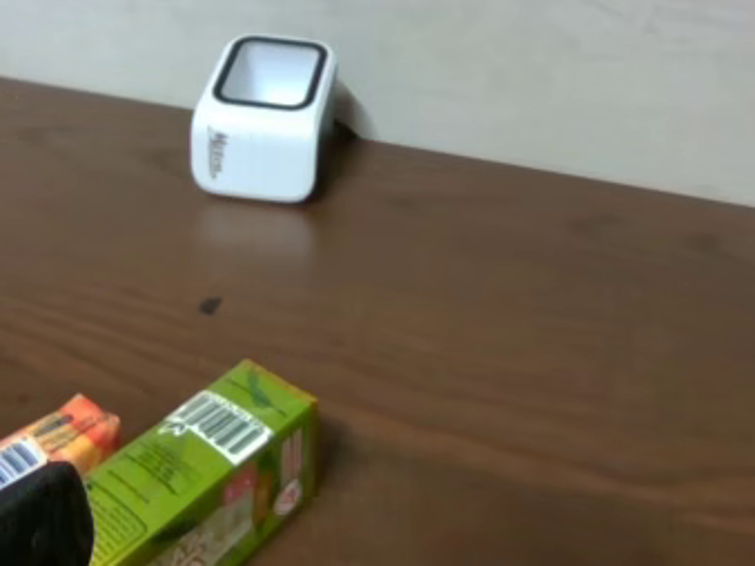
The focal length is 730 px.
Q1. Seen from the camera, is the motion right or left when the hand shifts sideways from where the barcode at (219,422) is to where the orange packet at (72,435) is?
Options: left | right
A1. left

Q2. If the camera panned right, would the barcode's distance from the centre of the view grow?
Options: yes | no
A2. yes

